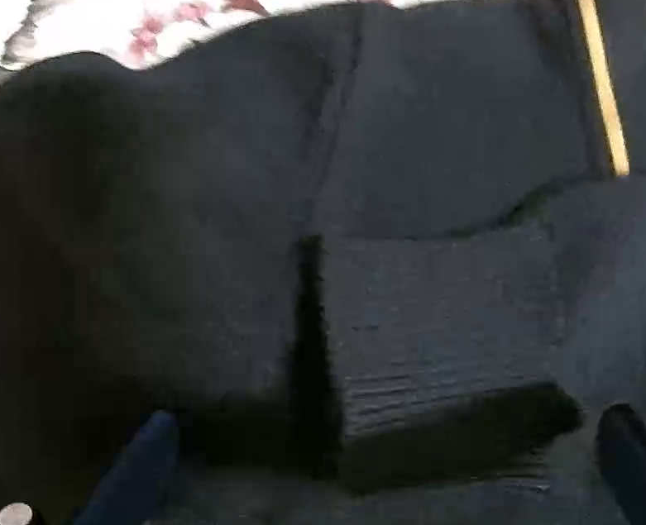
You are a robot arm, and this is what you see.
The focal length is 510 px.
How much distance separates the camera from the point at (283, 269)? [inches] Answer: 4.7 inches
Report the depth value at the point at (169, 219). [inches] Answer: 4.7 inches
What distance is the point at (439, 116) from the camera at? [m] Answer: 0.124 meters
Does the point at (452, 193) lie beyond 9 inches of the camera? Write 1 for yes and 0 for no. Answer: 0
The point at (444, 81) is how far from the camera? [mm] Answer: 126 millimeters
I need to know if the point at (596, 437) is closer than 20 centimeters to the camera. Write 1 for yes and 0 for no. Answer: 1
